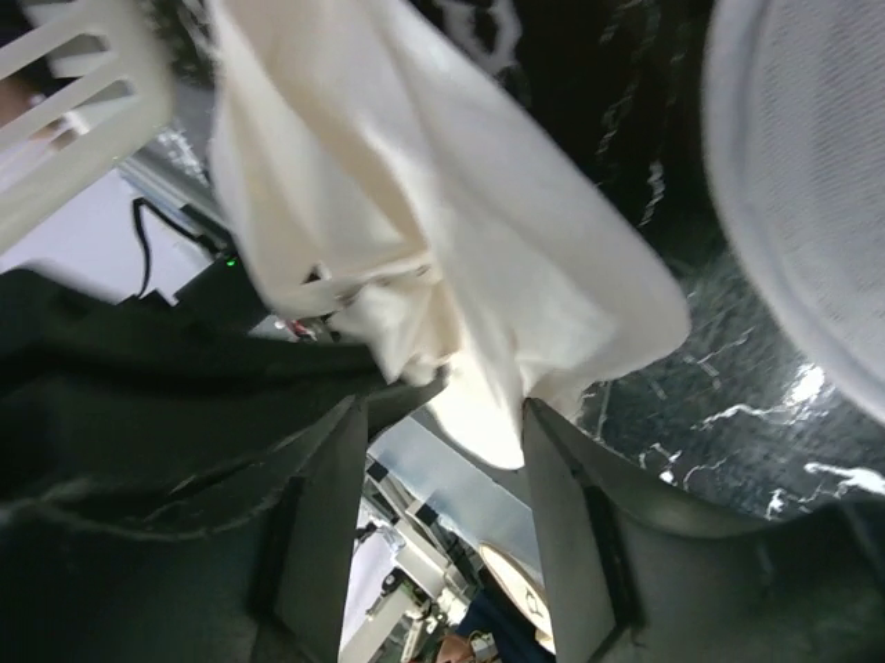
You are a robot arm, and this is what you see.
The laundry bag at (802, 195) left of the gripper?
Answer:
No.
What distance separates the laundry bag at (802, 195) from the camera, in meters?
Answer:
From the lens, the laundry bag at (802, 195) is about 0.096 m away.
